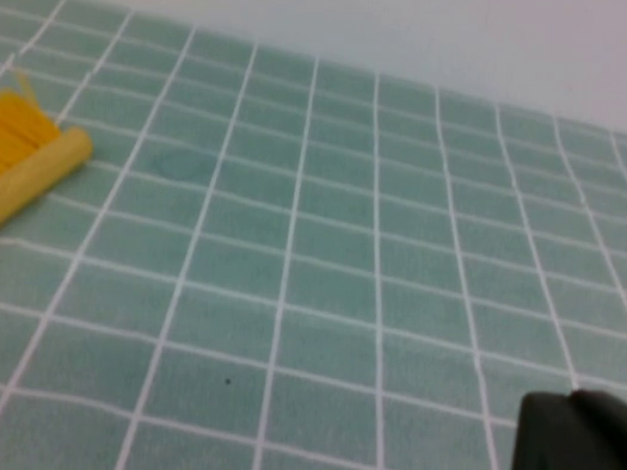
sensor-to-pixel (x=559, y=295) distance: 42 cm.
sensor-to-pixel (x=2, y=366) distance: 28 cm.
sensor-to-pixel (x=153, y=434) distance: 27 cm.
